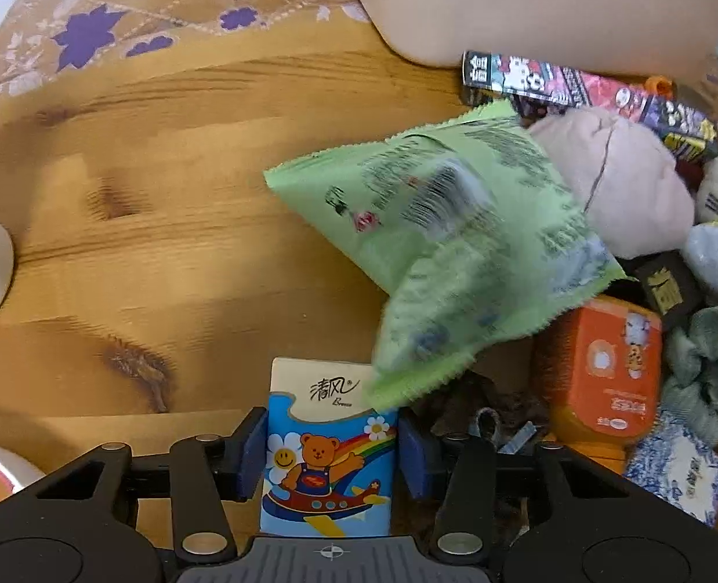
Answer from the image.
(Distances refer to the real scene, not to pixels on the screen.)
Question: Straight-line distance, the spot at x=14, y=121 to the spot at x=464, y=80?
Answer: 12.4 inches

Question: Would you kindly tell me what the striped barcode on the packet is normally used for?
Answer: It is normally scanned to identify the product, such as at a checkout.

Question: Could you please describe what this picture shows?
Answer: A black gripper is around a small pack with a cartoon bear on it, on a wooden table with a green packet and a pile of assorted items to the right.

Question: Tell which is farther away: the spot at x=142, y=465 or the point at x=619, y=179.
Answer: the point at x=619, y=179

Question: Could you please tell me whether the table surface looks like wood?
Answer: Yes, the table surface looks like wood.

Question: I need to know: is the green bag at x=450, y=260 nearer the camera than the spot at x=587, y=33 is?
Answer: yes

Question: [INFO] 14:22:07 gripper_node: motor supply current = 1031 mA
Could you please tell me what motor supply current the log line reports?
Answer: The log line reports a motor supply current of 1031 mA.

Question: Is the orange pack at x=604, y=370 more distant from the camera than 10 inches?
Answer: no

